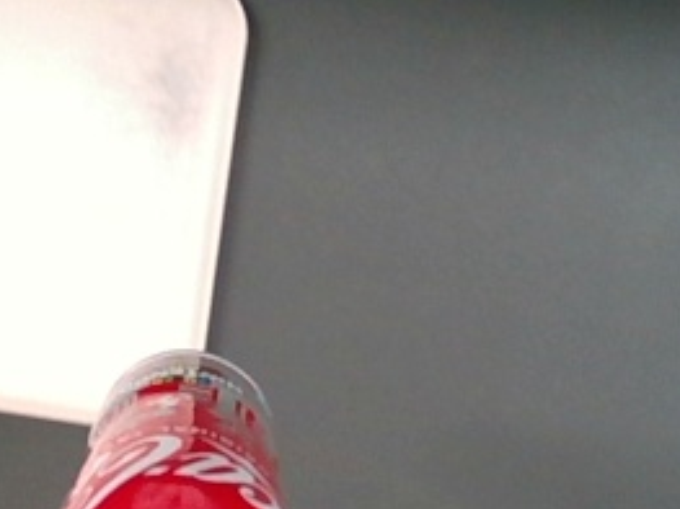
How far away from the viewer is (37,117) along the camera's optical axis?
575mm

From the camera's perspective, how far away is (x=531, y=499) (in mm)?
612

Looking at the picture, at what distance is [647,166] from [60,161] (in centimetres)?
33.7

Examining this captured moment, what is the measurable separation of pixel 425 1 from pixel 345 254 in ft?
0.484

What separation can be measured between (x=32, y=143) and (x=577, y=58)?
12.36 inches

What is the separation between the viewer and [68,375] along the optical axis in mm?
585

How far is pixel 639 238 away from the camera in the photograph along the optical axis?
606 millimetres

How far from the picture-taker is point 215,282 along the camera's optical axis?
589 mm

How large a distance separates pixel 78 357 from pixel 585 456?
12.22 inches

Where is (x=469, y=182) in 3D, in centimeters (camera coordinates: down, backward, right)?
(-4.0, -59.6, 7.2)

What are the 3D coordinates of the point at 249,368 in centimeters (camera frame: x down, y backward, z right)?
(6.8, -59.4, -5.5)

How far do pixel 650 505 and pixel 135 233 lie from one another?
350 millimetres

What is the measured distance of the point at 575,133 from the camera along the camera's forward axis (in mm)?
598

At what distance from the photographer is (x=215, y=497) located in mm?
178

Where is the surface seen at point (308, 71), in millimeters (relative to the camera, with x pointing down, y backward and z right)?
(-103, -585, -20)

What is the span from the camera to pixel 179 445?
0.196 m

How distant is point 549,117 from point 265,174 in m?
0.164

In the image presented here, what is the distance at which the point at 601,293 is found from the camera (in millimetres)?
606
